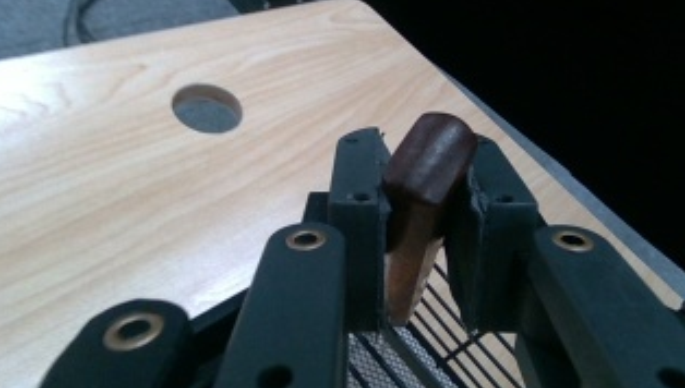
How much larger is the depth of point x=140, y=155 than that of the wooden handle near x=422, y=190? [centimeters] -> 22.1 cm
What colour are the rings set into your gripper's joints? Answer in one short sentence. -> The rings are a brassy gold colour.
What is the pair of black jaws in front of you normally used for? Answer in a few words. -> Gripping and holding objects.
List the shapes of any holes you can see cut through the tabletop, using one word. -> Round
